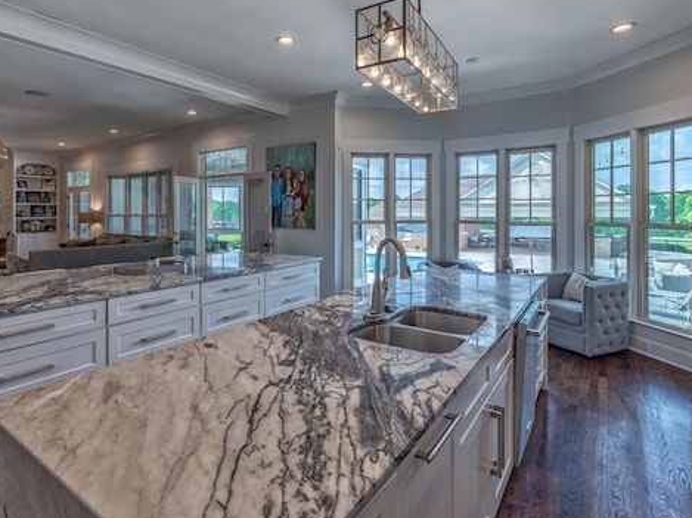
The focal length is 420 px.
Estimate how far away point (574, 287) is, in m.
4.309
